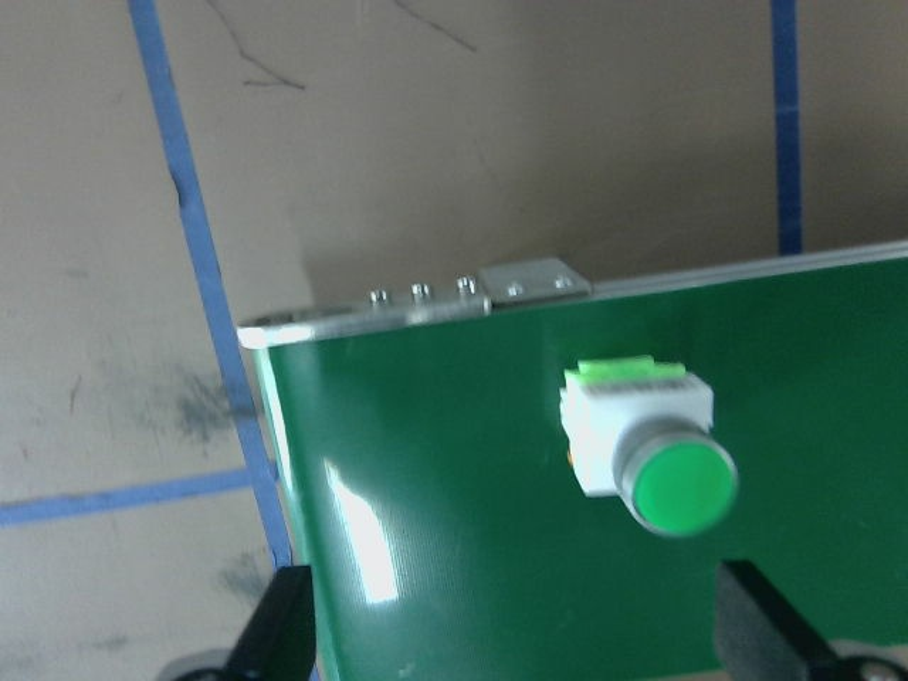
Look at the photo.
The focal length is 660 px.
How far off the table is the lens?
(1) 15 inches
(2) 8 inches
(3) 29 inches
(2) 8 inches
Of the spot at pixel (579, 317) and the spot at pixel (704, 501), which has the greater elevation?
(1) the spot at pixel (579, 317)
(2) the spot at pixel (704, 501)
(2) the spot at pixel (704, 501)
